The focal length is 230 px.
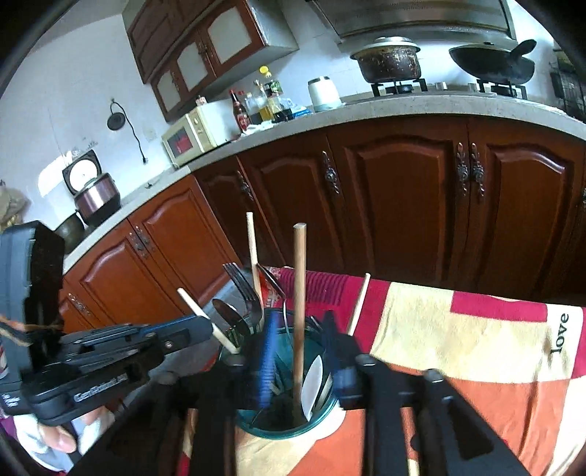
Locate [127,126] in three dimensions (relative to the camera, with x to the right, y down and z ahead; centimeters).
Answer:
(-116.8, -93.1, 103.5)

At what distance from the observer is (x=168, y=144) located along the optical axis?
1237 mm

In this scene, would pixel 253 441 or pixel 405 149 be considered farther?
pixel 405 149

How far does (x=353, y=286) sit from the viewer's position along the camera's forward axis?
32.7cm

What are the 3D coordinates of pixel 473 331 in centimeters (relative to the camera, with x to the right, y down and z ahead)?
(22.7, 9.0, 21.0)

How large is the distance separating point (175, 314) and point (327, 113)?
1.15 meters

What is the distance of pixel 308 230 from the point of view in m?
0.89

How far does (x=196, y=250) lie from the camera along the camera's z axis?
3.744 feet

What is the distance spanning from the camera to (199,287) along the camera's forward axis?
119.2cm

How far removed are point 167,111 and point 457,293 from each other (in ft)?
6.15

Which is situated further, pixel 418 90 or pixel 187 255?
pixel 187 255

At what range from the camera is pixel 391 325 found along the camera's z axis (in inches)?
10.97

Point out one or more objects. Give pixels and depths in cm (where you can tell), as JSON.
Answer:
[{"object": "chopstick", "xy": [193, 304]}, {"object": "teal holder", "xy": [286, 421], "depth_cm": 15.7}, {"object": "fork", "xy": [244, 289], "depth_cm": 19.8}, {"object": "white spoon", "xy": [313, 385], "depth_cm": 14.6}, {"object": "wooden stick", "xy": [299, 304]}]

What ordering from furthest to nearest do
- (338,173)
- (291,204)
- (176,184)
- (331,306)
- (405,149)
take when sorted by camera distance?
(176,184), (291,204), (338,173), (405,149), (331,306)

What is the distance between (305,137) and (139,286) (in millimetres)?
977

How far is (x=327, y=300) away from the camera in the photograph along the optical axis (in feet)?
1.14

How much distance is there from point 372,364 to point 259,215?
95.9cm

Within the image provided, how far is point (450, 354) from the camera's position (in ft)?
0.72
